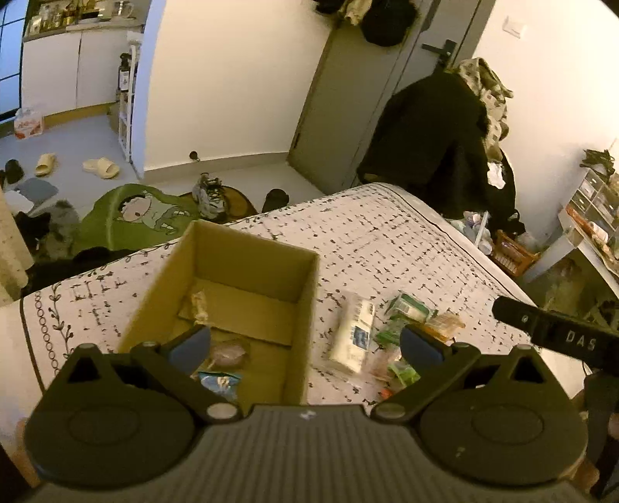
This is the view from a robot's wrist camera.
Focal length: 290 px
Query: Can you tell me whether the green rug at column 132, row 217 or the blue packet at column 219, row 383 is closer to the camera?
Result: blue packet
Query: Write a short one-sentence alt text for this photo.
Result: A robot gripper hovers over a patterned tablecloth with an open cardboard box and several packets on it.
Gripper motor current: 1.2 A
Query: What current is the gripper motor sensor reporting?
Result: 1.2 A
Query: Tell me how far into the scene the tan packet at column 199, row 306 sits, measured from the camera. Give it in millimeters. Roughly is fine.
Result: 314
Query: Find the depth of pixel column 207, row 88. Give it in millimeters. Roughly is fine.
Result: 1087
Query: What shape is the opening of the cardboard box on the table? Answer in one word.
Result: Rectangular
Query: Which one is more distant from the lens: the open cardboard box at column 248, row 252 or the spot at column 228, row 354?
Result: open cardboard box
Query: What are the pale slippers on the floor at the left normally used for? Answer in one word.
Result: Wearing
